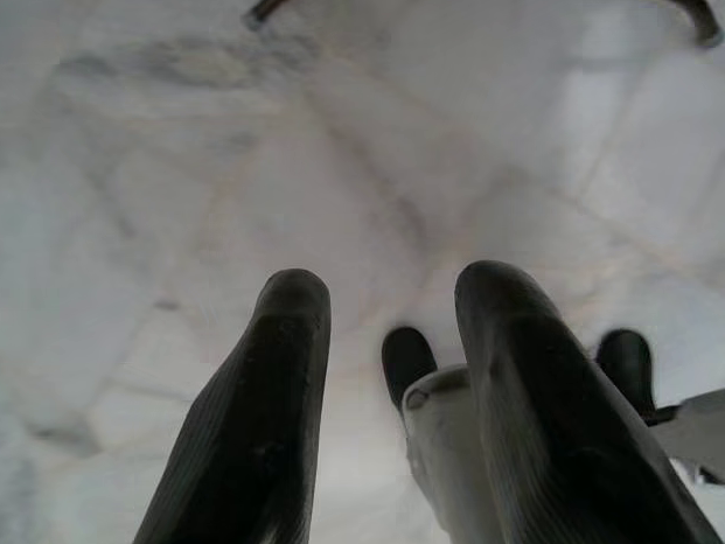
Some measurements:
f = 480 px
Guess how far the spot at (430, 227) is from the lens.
It's roughly 26.0 inches from the lens.
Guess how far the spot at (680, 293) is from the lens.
It's roughly 25.3 inches from the lens.
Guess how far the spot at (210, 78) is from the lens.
It's roughly 29.2 inches from the lens.
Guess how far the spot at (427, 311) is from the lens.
It's roughly 25.8 inches from the lens.
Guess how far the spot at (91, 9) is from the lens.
It's roughly 33.4 inches from the lens.
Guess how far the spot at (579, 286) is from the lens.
It's roughly 25.5 inches from the lens.
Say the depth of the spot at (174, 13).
About 30.8 inches.
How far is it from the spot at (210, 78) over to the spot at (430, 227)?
My estimate is 16.5 inches.
